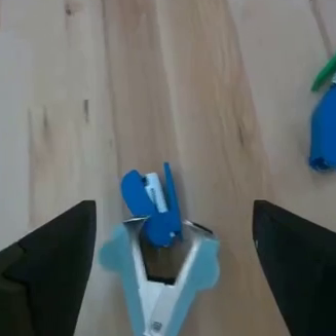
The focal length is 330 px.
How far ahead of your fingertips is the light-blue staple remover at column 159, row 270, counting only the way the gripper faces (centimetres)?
3.4 centimeters

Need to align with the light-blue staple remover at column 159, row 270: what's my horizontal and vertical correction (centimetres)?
0.4 centimeters left, then 5.0 centimeters down

